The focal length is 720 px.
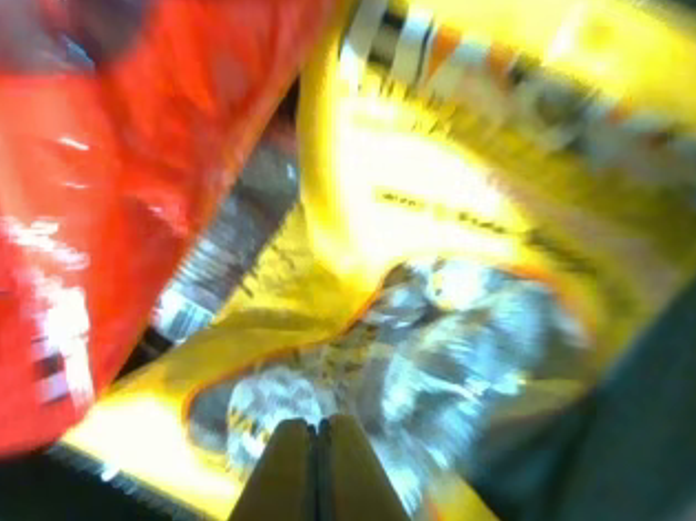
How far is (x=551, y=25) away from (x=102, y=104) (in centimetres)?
10.0

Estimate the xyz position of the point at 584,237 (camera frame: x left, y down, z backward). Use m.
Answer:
(-0.053, -0.006, -0.166)

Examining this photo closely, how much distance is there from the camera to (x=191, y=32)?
128mm

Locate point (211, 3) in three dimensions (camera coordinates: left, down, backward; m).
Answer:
(0.025, -0.048, -0.129)

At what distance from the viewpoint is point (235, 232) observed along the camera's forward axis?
0.649ft

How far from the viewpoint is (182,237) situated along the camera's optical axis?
137 millimetres

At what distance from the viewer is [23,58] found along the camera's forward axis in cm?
12.2

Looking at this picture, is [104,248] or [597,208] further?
[597,208]

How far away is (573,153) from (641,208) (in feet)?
0.066

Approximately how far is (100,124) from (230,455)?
0.086 m

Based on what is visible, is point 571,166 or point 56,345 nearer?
point 56,345

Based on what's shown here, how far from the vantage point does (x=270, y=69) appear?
0.141 m

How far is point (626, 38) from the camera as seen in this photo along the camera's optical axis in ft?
0.524

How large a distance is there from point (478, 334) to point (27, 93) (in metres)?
0.109

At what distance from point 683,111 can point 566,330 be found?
0.183 ft

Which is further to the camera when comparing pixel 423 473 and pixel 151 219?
pixel 423 473

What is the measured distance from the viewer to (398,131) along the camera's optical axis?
0.164 metres

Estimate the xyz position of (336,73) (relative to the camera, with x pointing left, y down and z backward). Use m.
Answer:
(0.003, -0.043, -0.164)

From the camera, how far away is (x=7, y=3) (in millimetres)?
123

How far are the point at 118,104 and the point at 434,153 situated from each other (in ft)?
0.237

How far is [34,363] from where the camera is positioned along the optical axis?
139mm
